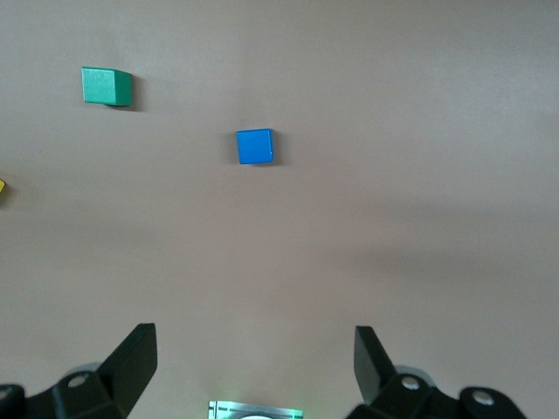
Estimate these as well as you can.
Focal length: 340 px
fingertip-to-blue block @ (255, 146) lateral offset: Left by 2.4 cm.
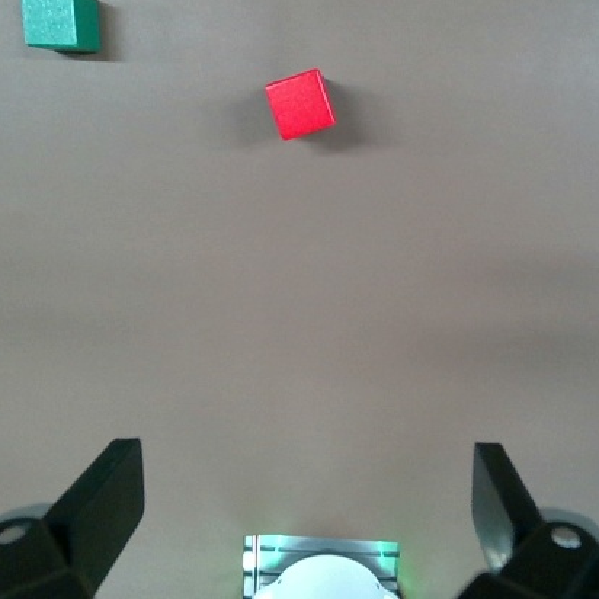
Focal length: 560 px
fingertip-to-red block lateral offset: Left by 3.0 cm.
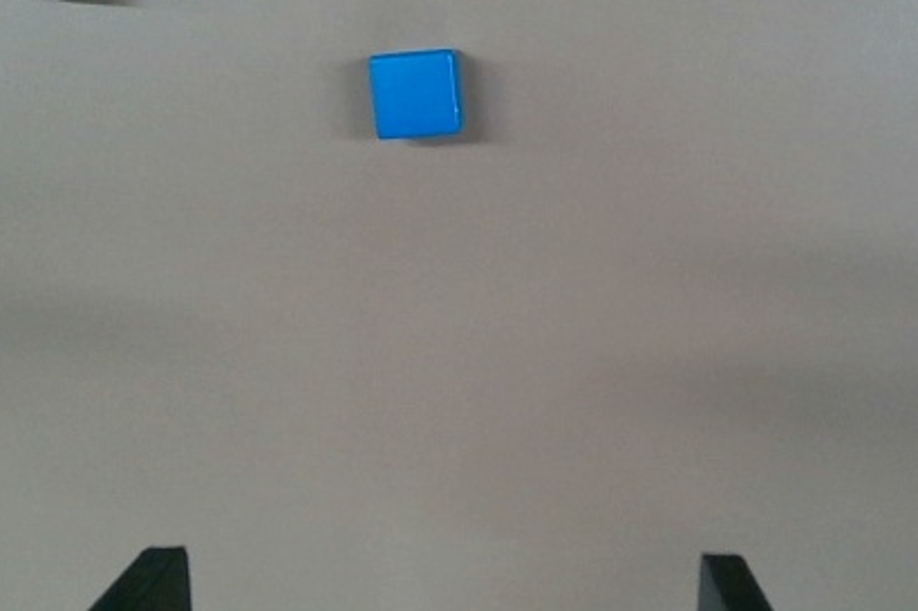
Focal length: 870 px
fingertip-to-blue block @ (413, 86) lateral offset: Left by 4.3 cm.
